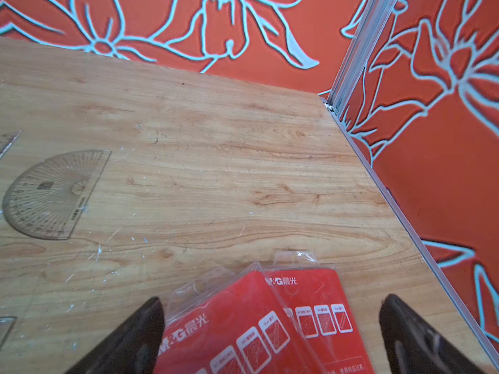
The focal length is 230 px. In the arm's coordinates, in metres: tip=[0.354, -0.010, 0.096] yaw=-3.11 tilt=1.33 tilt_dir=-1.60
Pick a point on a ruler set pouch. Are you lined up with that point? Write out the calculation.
Ruler set pouch: pixel (232, 341)
Going straight down, the gripper lands at: (248, 351)
Error right in the picture ≈ -0.010 m
Error up in the picture ≈ 0.004 m
Picture right, in the arm's axes = (cos(yaw), sin(yaw)) = (cos(-3.11), sin(-3.11)) = (-1.000, -0.032)
Picture up, in the arm's axes = (-sin(yaw), cos(yaw)) = (0.032, -1.000)
Move = error right × picture right + error up × picture up = -0.010 × (-1.000, -0.032) + 0.004 × (0.032, -1.000) = (0.010, -0.004) m
New position = tip + move = (0.354, -0.010) + (0.010, -0.004) = (0.364, -0.014) m
Length of the move = √(0.010² + (-0.004)²) = 0.011 m
Lined up (within 0.02 m)? 0.011 < 0.02, so yes
